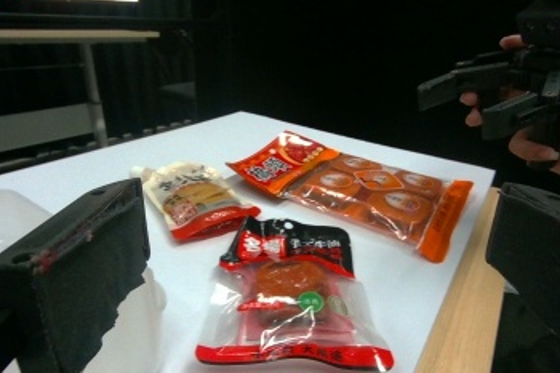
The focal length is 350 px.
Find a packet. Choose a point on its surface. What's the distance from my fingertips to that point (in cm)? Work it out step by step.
Where the fingertips would meet: pixel (314, 204), depth: about 11.4 cm
Packet: pixel (404, 202), depth: about 38.2 cm
Ahead = object depth - fingertip depth = 38.2 - 11.4 = 26.8 cm
Right of the fingertips: about 12.1 cm
Down from the fingertips: about 1.6 cm
Straight-line distance = sqrt(ahead^2 + right^2 + down^2) = sqrt(26.8^2 + 12.1^2 + 1.6^2) = 29.4 cm
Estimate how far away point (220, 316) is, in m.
0.241
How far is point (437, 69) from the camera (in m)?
1.049
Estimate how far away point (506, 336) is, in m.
0.284
